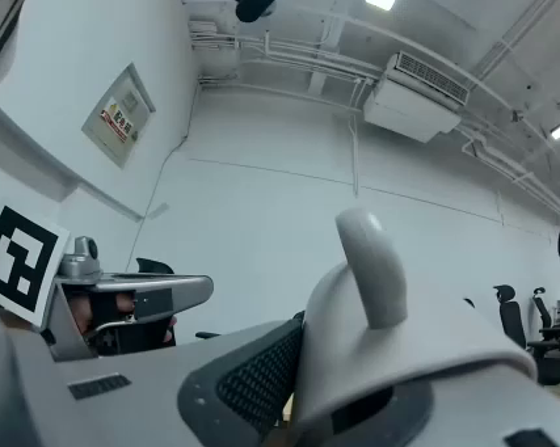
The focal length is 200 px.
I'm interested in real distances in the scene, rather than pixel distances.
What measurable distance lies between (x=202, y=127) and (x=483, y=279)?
149.03 inches

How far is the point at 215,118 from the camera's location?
1991 millimetres

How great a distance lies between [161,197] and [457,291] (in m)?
3.175

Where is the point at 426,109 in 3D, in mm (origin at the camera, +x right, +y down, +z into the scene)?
(1460, -1188, 1524)

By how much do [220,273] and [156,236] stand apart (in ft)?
2.154

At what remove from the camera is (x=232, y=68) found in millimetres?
1794

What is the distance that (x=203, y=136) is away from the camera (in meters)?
1.916

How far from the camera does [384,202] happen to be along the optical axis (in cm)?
185.6

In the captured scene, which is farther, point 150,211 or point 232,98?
point 232,98

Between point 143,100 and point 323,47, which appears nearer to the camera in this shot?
point 143,100

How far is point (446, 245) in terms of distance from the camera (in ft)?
5.811

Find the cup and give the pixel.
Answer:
[398,334]

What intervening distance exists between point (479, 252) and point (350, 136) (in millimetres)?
2236

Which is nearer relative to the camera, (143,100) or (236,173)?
(143,100)

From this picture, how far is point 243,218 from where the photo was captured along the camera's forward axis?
67.04 inches

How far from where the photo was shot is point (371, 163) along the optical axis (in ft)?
6.509

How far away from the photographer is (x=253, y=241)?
164.9 cm

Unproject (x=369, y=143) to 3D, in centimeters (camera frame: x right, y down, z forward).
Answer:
(102.0, -94.4, 206.7)
